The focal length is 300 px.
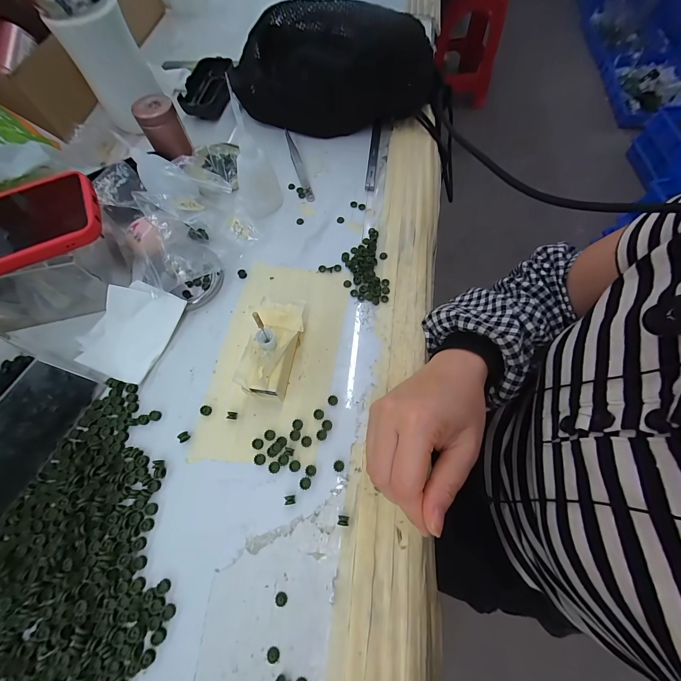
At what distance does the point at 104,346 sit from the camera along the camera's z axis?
27.6 centimetres

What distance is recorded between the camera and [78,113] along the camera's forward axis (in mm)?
400

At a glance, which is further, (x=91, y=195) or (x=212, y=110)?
(x=212, y=110)

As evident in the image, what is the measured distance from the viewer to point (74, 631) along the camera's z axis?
0.198m

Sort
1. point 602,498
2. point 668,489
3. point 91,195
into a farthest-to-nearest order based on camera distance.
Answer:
1. point 91,195
2. point 602,498
3. point 668,489

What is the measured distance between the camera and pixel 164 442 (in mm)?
251

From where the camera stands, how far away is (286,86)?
36.1 cm

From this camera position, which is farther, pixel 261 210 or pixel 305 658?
pixel 261 210

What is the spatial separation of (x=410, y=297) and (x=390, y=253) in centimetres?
5.6

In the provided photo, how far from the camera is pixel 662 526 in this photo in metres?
0.151

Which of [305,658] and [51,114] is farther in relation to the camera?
[51,114]

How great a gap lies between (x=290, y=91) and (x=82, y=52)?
0.227 m

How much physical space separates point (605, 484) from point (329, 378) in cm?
20.2

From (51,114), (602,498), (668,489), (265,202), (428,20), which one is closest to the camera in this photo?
(668,489)

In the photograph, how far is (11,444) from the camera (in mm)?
218

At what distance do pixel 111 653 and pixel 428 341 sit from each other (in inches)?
12.81

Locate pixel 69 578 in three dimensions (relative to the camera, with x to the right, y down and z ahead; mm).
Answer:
(-189, 166, 207)

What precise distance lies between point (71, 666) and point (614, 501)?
13.94 inches

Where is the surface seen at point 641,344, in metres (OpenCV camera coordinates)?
(0.193, 0.002, 0.190)

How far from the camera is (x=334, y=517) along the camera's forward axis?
22.9 centimetres

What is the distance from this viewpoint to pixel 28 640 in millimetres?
199

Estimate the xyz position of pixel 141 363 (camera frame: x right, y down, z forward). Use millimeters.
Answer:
(-185, 22, 275)

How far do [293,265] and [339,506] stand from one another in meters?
0.236
